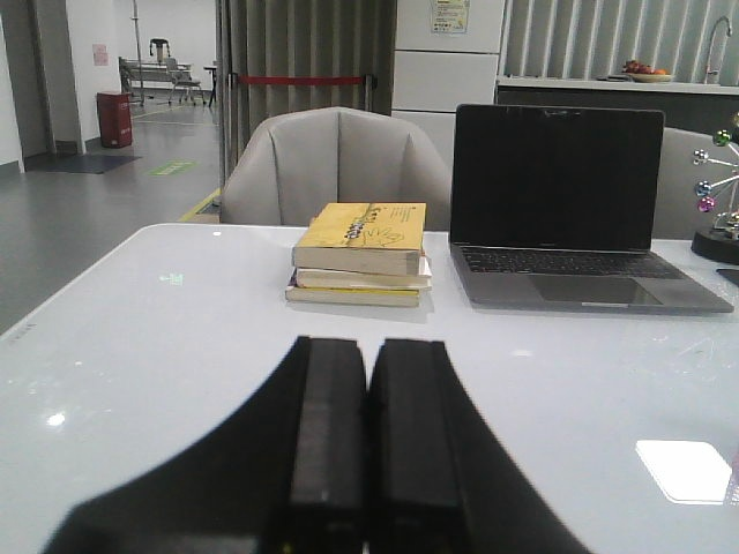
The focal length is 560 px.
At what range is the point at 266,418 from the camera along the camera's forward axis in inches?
3.35

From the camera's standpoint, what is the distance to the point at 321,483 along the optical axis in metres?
0.074

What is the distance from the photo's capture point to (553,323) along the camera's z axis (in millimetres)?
619

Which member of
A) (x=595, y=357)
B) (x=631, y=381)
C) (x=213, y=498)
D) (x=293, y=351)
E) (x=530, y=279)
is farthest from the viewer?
(x=530, y=279)

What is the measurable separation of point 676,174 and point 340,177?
660mm

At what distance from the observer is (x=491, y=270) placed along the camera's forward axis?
74.5 centimetres

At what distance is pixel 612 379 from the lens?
51.7cm

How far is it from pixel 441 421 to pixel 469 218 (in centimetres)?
77.0

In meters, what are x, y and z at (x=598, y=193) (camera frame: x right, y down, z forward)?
(0.335, -0.085, 0.835)

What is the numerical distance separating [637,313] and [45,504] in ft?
1.950

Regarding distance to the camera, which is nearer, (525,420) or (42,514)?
(42,514)

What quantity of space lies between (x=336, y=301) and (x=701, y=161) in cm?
58.7

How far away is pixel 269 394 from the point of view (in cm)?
9.3

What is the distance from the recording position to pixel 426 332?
59.1 cm

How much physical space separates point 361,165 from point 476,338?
699 mm

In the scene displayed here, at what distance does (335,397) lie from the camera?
0.095 meters

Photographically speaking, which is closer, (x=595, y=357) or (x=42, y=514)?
(x=42, y=514)

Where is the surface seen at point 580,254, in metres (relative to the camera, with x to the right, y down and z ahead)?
(0.303, 0.005, 0.820)

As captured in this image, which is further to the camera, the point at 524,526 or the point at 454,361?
the point at 454,361

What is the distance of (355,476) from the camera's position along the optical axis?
0.076 metres

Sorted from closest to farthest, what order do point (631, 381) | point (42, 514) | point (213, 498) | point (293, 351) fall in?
point (213, 498) → point (293, 351) → point (42, 514) → point (631, 381)

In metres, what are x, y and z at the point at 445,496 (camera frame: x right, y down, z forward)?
(0.009, 0.031, 0.071)
